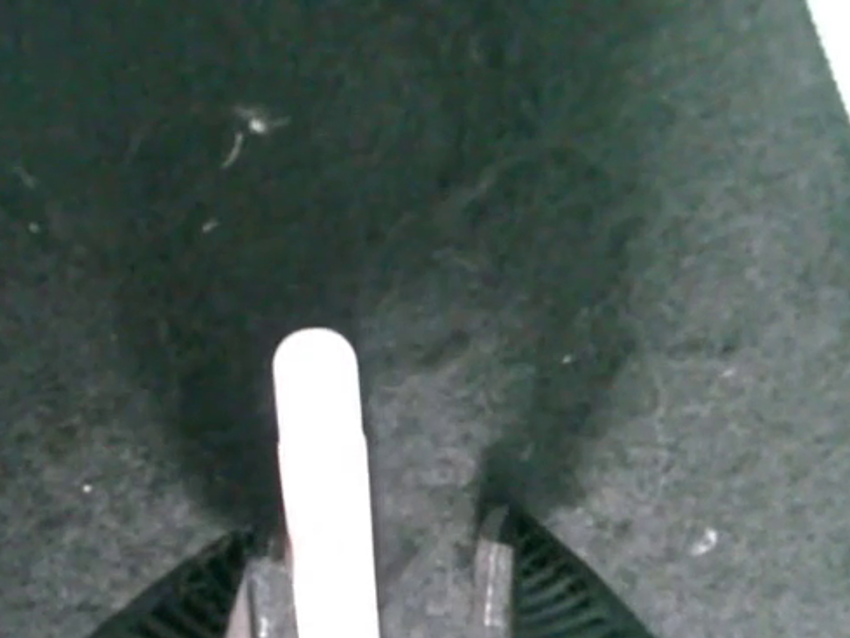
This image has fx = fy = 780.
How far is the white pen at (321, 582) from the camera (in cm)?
13.3
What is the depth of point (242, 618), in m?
0.111
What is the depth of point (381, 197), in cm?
11.2
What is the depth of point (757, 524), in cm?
13.7
